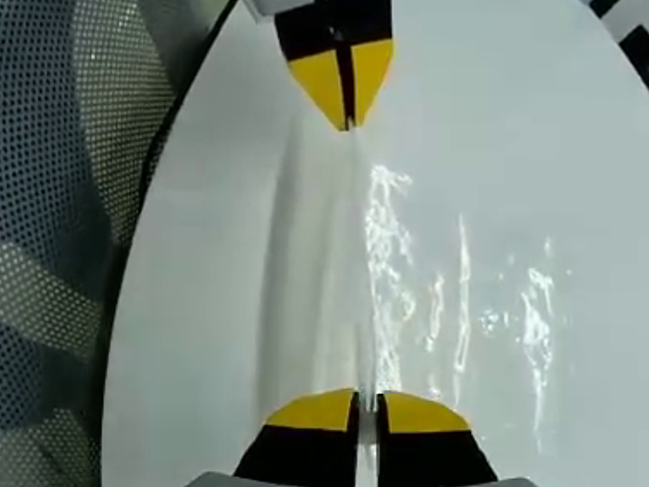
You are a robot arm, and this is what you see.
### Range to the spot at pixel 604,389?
228 mm

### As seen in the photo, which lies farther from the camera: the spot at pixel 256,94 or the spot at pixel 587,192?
the spot at pixel 587,192

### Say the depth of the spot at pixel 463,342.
203 mm

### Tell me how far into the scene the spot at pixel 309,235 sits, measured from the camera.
198 mm

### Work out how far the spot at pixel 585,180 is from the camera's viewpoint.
332 mm

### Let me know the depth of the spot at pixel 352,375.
176 mm

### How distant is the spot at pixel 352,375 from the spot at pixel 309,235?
77 mm

